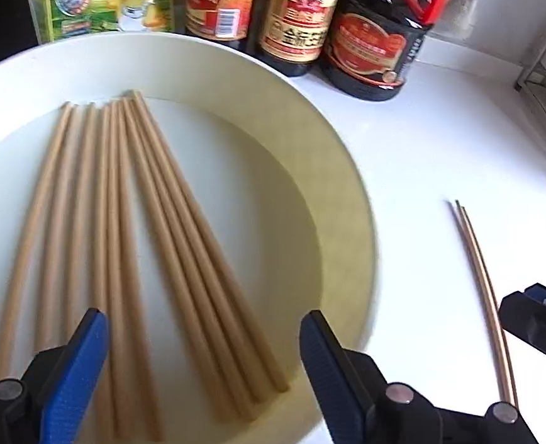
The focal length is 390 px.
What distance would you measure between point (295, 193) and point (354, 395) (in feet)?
0.643

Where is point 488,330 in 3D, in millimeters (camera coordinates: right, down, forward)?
(184, 89, 278)

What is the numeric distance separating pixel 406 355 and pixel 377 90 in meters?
0.254

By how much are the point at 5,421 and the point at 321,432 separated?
7.77 inches

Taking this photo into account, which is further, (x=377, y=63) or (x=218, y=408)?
(x=377, y=63)

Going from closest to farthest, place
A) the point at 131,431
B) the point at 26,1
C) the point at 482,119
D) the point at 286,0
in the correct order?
the point at 131,431, the point at 26,1, the point at 286,0, the point at 482,119

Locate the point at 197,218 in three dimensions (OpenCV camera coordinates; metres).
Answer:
(-0.047, -0.002, 0.236)

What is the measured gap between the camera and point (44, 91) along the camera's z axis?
0.783 feet

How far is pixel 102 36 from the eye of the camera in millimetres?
231

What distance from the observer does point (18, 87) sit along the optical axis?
221mm

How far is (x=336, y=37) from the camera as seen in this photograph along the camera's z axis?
0.348 m

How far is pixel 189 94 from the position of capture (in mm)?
279

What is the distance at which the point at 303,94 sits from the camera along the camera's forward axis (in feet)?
0.775

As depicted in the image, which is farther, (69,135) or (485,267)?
(485,267)

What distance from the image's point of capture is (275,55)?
35.1 centimetres

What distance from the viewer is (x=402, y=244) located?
11.75 inches

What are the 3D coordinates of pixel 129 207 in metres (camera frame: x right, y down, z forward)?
(-0.089, -0.009, 0.229)

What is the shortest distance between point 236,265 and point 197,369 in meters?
0.067

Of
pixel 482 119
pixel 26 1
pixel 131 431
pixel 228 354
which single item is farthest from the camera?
pixel 482 119

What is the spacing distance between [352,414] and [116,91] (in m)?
0.279

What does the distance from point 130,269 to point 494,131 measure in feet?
1.481

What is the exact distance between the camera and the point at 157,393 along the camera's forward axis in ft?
0.592

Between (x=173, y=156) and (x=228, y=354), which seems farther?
(x=173, y=156)
